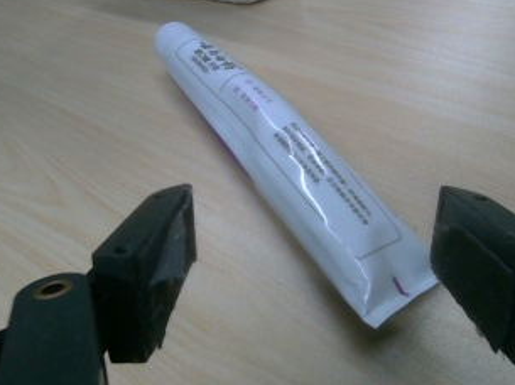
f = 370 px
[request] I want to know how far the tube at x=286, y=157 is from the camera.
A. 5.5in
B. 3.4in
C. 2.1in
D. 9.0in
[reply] A. 5.5in
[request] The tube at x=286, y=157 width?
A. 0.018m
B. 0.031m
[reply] B. 0.031m
